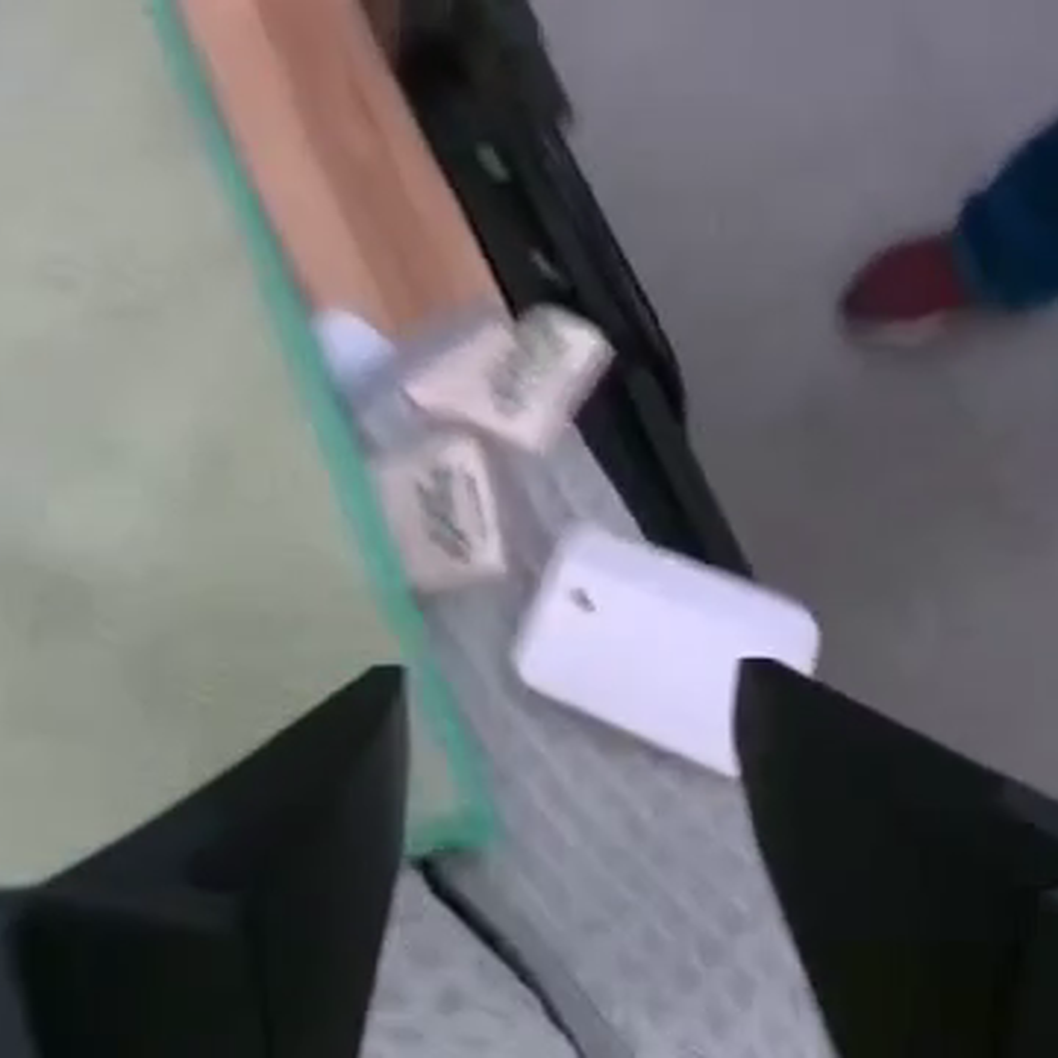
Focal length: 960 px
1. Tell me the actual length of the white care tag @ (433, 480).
I'd say 3 cm.
